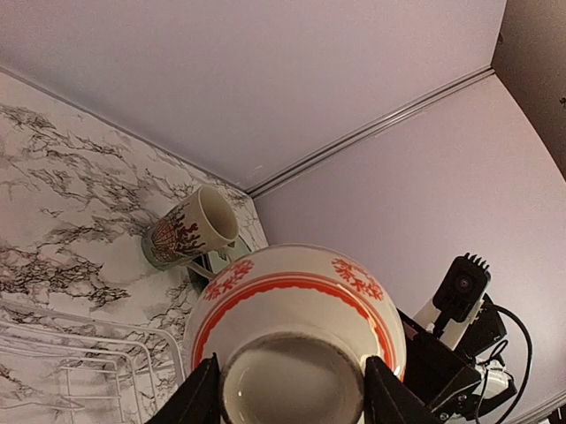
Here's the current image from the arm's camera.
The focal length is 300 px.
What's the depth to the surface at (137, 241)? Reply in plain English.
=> About 0.426 m.
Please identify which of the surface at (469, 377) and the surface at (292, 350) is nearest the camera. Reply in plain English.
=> It's the surface at (292, 350).
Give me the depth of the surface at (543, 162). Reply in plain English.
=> 0.666 m from the camera.
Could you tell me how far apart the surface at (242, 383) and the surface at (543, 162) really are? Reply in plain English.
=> Just about 1.001 m.
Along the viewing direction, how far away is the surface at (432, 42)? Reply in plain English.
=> 0.604 m or so.
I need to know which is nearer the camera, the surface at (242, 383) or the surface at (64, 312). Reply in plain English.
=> Pretty sure it's the surface at (242, 383).
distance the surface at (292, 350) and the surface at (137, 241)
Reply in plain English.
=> About 0.413 m.
